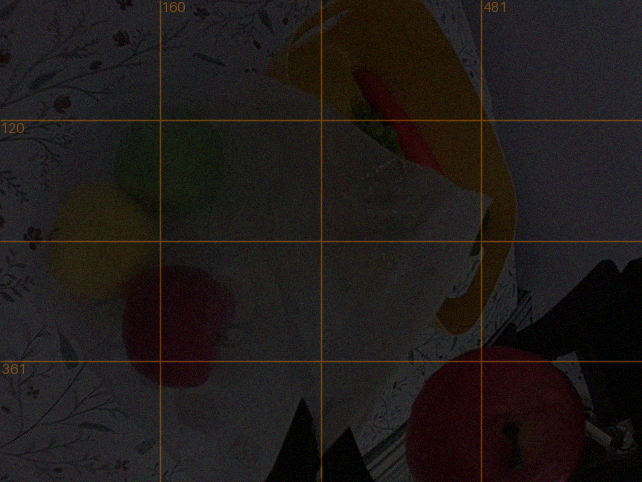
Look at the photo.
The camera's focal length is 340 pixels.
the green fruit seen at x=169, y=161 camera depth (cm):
20
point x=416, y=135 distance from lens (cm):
37
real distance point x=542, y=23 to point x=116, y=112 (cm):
70
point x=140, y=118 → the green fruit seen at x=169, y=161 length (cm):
6
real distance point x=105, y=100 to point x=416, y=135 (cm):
32
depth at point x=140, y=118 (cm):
22
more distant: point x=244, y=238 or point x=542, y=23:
point x=542, y=23
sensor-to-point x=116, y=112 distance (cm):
22
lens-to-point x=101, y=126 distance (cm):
22
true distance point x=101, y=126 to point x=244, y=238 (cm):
15
